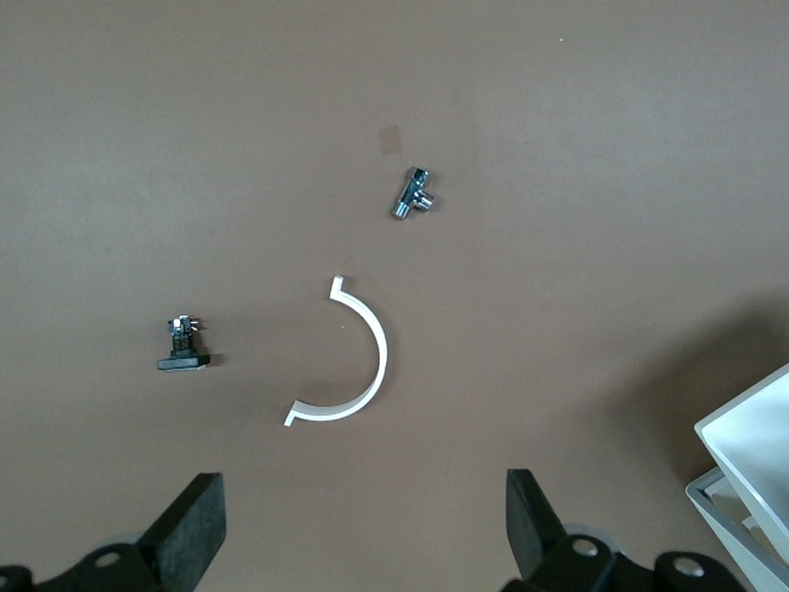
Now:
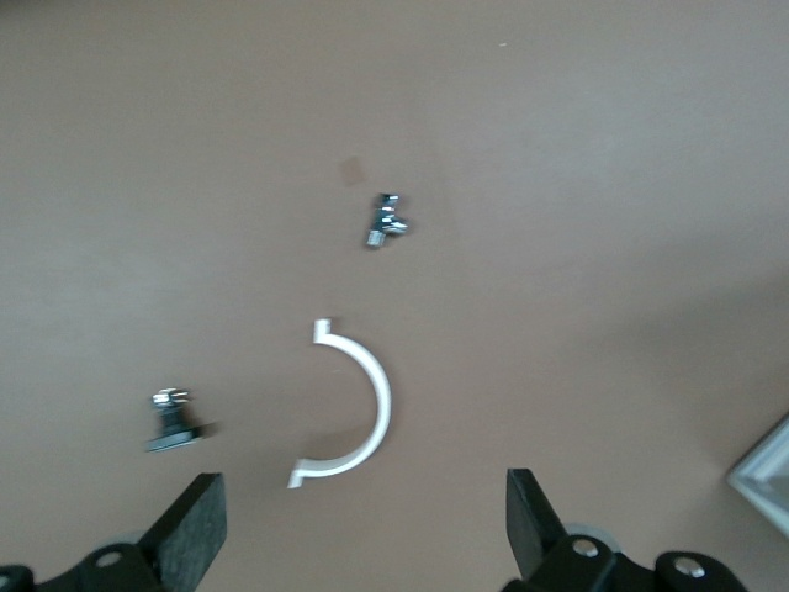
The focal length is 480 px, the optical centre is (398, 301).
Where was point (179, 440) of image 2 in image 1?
[187, 365]
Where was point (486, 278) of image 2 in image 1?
[499, 265]
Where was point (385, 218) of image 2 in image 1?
[413, 192]
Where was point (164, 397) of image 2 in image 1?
[179, 323]
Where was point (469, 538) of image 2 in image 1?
[436, 498]
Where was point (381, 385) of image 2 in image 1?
[382, 348]
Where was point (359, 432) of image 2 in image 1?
[354, 386]
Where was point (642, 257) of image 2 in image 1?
[651, 273]
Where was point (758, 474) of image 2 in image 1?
[708, 489]
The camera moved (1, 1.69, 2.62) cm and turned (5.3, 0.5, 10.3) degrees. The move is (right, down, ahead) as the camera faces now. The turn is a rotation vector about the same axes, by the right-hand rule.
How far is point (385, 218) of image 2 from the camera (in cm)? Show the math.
Same point in image 1: (413, 192)
Lens distortion: small
Without the rotation = (413, 192) rotated by (-5.3, -0.5, -10.3) degrees = (393, 237)
Disparity in y = 237 - 218 = 19 px
Pixels from centre = 237 - 301 = -64 px
Depth = (focal length × move down - pixels from centre × move ahead) / disparity = (480 × 1.69 - (-64) × 2.62) / 19 = (811.2 - (-167.68)) / 19 = 978.88 / 19 = 51.5 cm
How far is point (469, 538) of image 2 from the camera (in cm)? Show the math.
Same point in image 1: (436, 498)
Lens distortion: small
Without the rotation = (436, 498) rotated by (-5.3, -0.5, -10.3) degrees = (474, 541)
Disparity in x = 474 - 469 = 5 px, too small to triangulate
Depth ≈ 56.0 cm
